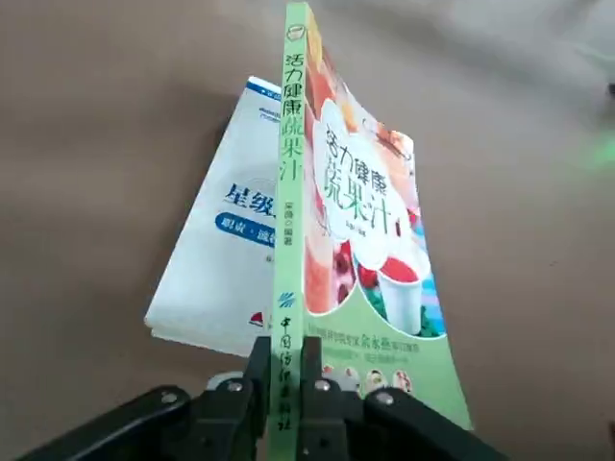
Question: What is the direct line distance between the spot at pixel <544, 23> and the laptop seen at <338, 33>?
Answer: I don't see any laptop in this image.

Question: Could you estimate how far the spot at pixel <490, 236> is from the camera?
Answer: Around 0.412m

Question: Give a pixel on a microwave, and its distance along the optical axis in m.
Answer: This image doesn't seem to have a microwave in it.

